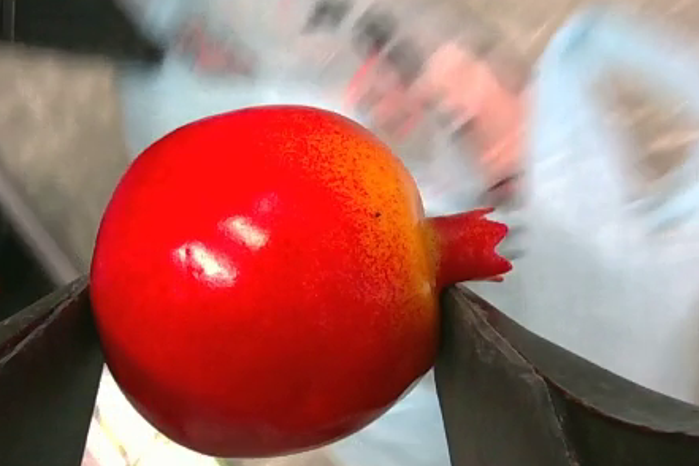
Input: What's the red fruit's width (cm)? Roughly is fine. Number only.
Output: 7
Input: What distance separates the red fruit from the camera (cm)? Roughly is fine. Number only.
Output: 11
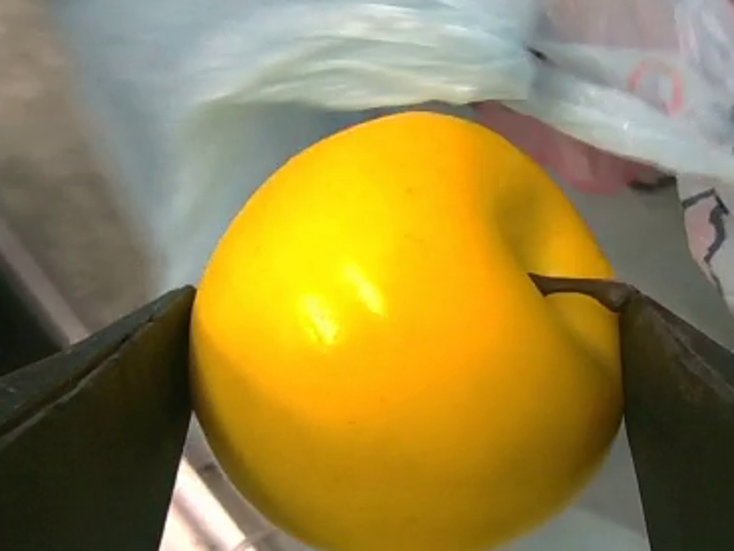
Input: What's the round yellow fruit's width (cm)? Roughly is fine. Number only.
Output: 8
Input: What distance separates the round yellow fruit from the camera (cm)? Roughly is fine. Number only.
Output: 12
